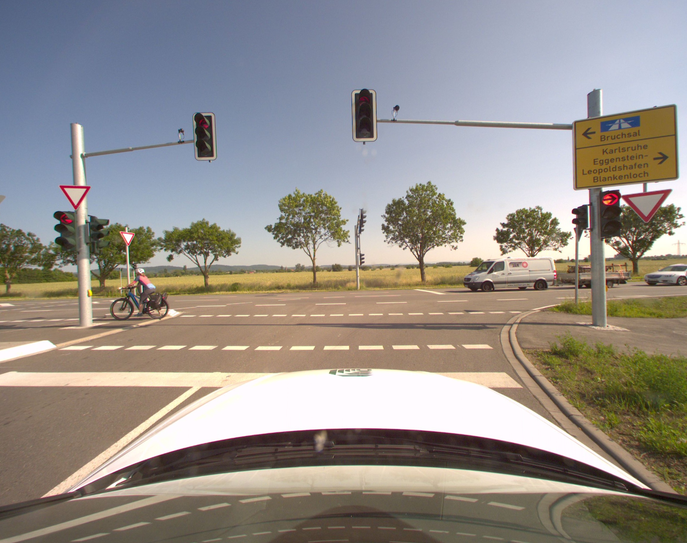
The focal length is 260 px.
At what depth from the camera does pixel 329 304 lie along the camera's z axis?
12297mm

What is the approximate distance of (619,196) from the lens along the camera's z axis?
6.49 metres

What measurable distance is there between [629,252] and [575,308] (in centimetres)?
4061

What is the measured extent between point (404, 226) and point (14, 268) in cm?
5359

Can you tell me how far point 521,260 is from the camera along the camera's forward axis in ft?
57.8

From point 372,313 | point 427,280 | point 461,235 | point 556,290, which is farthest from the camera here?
point 427,280

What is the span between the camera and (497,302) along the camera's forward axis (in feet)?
39.1

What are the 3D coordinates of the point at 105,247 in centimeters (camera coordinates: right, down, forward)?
(-777, -79, 862)

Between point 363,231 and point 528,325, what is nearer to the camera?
point 528,325

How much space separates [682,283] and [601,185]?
20.6 m

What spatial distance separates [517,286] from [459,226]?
16.5m

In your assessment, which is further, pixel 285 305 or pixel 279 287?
pixel 279 287

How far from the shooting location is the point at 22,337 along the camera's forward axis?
6861mm

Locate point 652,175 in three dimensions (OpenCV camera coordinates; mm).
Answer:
(7470, -2286, 6189)

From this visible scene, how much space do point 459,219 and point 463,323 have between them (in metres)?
28.0

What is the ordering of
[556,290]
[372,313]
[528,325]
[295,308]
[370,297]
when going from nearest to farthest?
[528,325] → [372,313] → [295,308] → [370,297] → [556,290]

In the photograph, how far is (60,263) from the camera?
36.3 meters

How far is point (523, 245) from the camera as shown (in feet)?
112

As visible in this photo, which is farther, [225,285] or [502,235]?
[225,285]

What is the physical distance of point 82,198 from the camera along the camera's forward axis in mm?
7988

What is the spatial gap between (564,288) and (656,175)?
14546 mm

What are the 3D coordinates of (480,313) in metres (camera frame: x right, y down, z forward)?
(4.68, 1.40, 8.84)

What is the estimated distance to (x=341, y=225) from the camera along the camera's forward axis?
31753 millimetres
